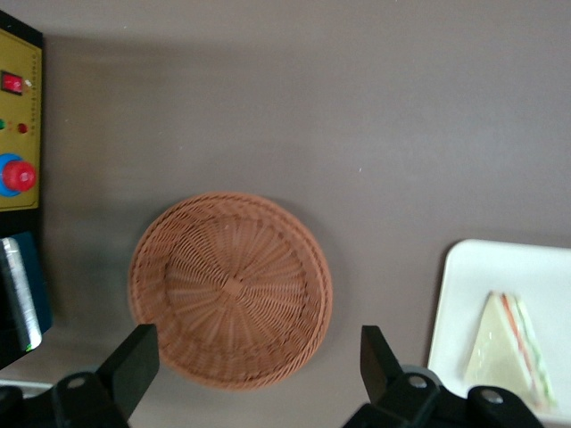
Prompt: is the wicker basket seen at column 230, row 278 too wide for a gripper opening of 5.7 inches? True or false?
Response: True

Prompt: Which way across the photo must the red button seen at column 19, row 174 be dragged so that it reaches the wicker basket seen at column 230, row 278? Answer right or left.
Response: right

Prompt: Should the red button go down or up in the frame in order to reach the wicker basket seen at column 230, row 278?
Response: down

